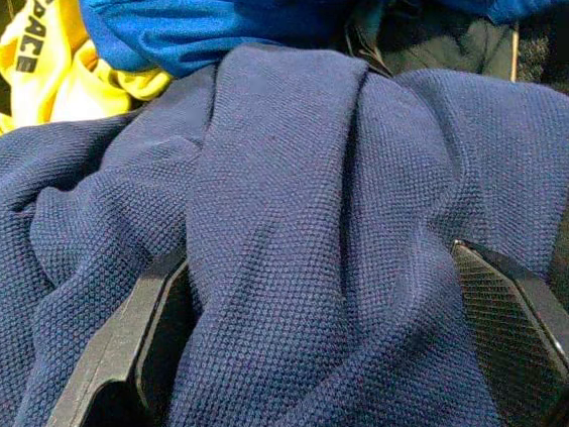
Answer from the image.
Estimate depth: the navy waffle-knit shirt at (293, 235). I need it in cm.
Answer:
9 centimetres.
What depth would a depth sensor at the camera report for pixel (174, 157)? I need it in cm.
Answer:
12 centimetres.
For this image, determine the depth of pixel (567, 363). I need it in cm.
Answer:
7 centimetres.
Based on this photo, what's the distance between the navy waffle-knit shirt at (293, 235) and pixel (174, 157)? I need it in cm.
Answer:
5 centimetres.
Depth reading at pixel (255, 306)? I need it in cm.
Answer:
8 centimetres.
What depth does the camera see pixel (53, 192) at? I need it in cm.
Answer:
11 centimetres.
I need the actual distance from pixel (53, 192) to pixel (469, 193), not the on-screen one. I need it in cm.
Answer:
11 centimetres.
Of pixel (492, 345) and pixel (469, 193), which sits deeper in the scene?
Answer:
Pixel (469, 193).
